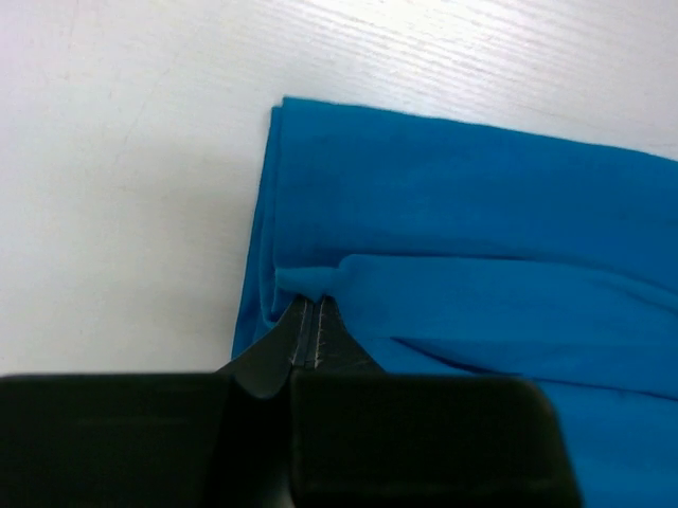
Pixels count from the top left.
Input: What depth does the camera see the point at (x=155, y=267) at? Answer in inches.
Output: 7.8
Input: Range to the point at (x=547, y=313)? Answer in inches.
Output: 7.5
Input: Find the depth of the point at (x=484, y=224). Answer in inches.
Output: 7.2
Input: For this photo, is the point at (x=284, y=352) or the point at (x=554, y=304) closer to the camera?
Output: point at (x=284, y=352)
Input: Estimate the camera's range to the point at (x=79, y=321). Answer in inches.
Output: 8.1
Input: how far away is the point at (x=155, y=267) from the point at (x=484, y=224)
Answer in inches.
Output: 6.1
Input: What is the distance between the camera and the point at (x=521, y=310)? Answer in inches.
Output: 7.5
